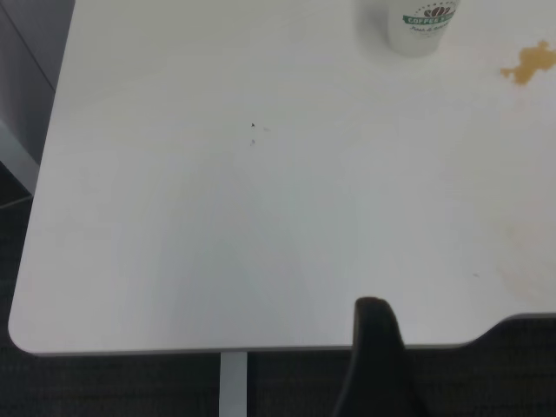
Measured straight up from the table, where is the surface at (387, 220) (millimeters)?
0 millimeters
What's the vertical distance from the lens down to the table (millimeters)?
471 millimeters
